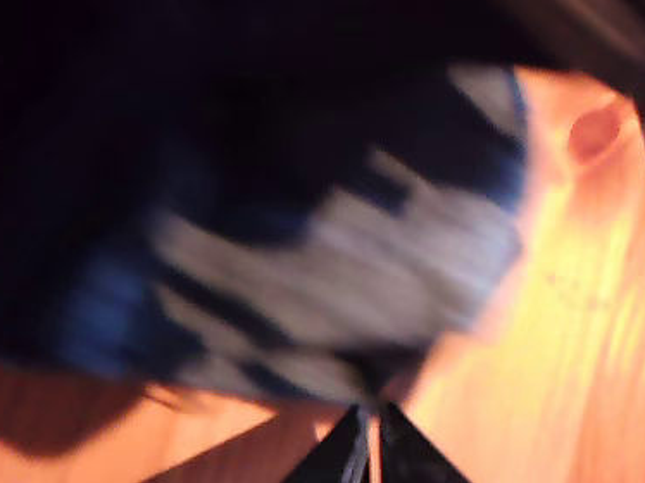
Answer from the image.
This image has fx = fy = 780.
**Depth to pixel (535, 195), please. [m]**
0.173 m

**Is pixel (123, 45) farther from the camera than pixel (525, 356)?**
no

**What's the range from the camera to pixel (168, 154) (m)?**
0.117 m

